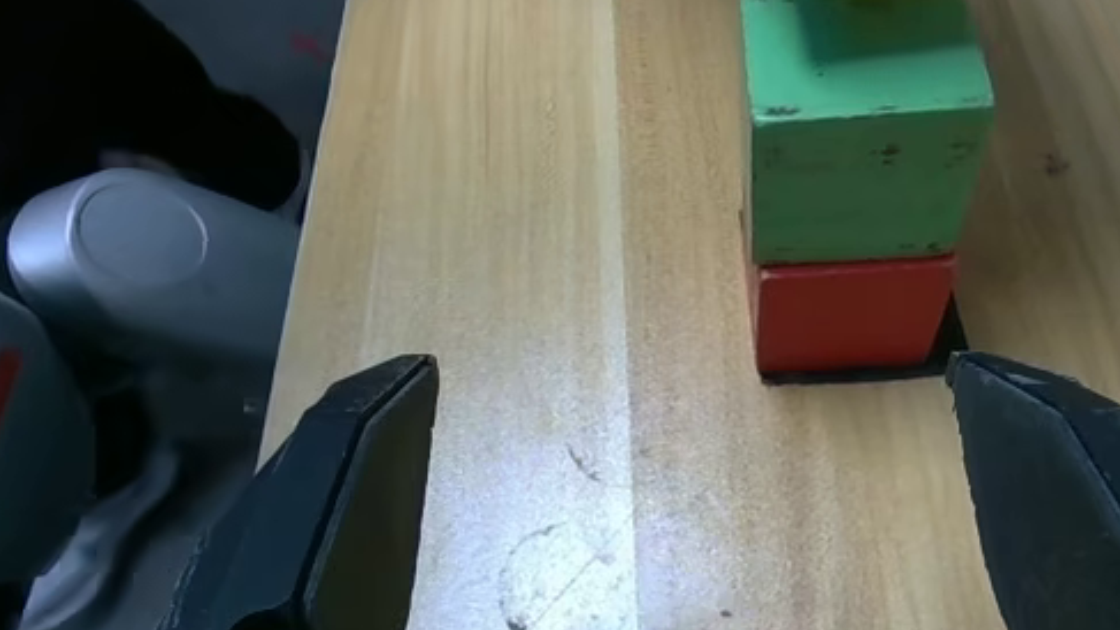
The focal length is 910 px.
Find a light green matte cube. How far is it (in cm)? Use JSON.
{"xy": [868, 118], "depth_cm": 14.8}
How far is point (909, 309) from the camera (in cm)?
19.1
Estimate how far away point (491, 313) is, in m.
0.231
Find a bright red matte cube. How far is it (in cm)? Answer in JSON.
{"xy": [852, 309], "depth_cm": 19.1}
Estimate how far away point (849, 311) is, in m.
0.192
